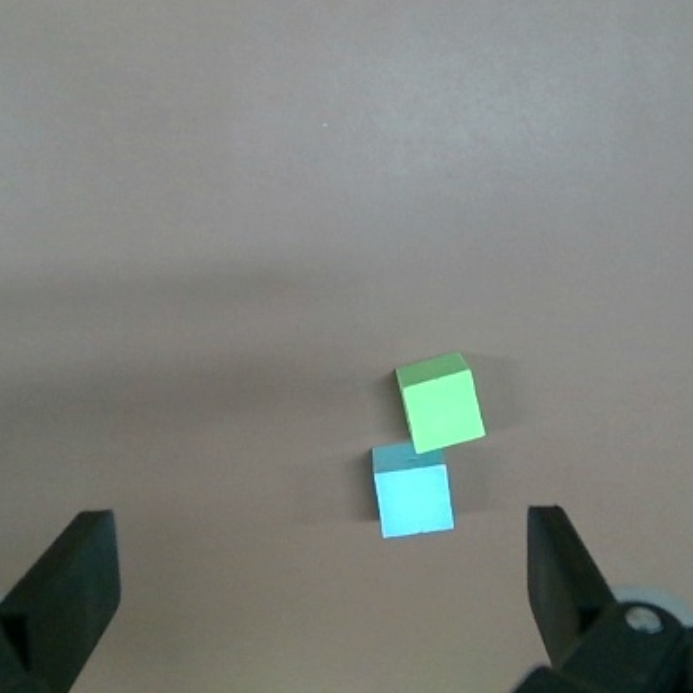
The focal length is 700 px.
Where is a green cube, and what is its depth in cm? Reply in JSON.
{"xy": [440, 395], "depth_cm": 57.2}
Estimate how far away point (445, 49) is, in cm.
59.2
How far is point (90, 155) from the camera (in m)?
0.595
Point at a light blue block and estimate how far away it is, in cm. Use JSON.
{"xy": [411, 481], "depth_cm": 58.6}
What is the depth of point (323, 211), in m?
0.607
